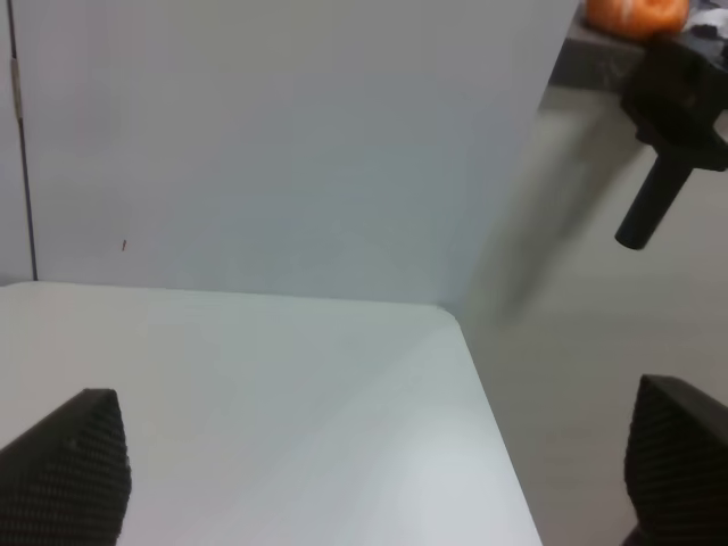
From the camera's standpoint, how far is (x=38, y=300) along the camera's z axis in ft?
1.772

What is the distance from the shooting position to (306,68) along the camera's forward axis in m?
0.487

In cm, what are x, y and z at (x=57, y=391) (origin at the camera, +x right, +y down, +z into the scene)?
(-20.7, 7.9, 46.8)

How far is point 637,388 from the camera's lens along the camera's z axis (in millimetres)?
774

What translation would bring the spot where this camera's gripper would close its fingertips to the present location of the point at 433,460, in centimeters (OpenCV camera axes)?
(4.4, 9.8, 35.6)

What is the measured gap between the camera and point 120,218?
0.543m

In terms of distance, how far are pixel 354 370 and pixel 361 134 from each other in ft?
0.592

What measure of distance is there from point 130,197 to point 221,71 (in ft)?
0.411

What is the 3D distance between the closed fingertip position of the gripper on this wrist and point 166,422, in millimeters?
374

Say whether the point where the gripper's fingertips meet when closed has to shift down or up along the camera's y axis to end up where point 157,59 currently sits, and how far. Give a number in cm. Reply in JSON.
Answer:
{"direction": "up", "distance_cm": 17.4}

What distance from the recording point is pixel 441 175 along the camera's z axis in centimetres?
55.5

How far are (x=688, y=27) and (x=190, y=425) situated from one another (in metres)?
0.447

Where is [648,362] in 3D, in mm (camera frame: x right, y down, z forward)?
(302, 95, 748)

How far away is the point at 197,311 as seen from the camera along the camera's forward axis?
0.562m

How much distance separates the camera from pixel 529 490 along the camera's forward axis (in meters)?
0.868

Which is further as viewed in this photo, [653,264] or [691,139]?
[653,264]

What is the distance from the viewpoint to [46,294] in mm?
548

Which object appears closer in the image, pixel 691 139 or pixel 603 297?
pixel 691 139

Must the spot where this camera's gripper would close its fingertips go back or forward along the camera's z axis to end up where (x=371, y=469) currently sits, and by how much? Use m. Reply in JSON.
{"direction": "forward", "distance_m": 0.341}

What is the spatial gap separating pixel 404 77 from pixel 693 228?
32.2 cm

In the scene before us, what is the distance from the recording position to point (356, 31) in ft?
1.555

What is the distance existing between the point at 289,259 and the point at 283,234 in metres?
0.027

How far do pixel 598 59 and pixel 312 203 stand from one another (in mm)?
244

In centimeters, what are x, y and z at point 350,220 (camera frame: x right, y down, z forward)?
(-1.3, -4.5, 57.3)
